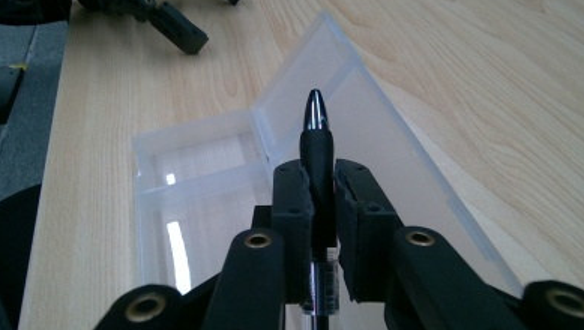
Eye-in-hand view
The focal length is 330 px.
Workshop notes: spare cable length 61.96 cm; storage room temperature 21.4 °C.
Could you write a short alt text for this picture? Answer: A black gripper holds a dark pen over an open, see-through plastic box on a wood-grain table.
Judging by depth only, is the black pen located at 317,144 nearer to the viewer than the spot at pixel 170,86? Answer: Yes.
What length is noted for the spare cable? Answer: The spare cable's length is noted as 61.96 cm.
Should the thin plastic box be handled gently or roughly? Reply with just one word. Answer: Gently
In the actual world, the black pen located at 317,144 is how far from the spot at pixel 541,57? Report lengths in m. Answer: 0.260 metres.
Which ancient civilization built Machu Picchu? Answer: Machu Picchu was built by the Inca, in the 15th century.
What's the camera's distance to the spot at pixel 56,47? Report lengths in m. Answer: 1.376 metres.
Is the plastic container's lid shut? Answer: No, the lid is standing open.
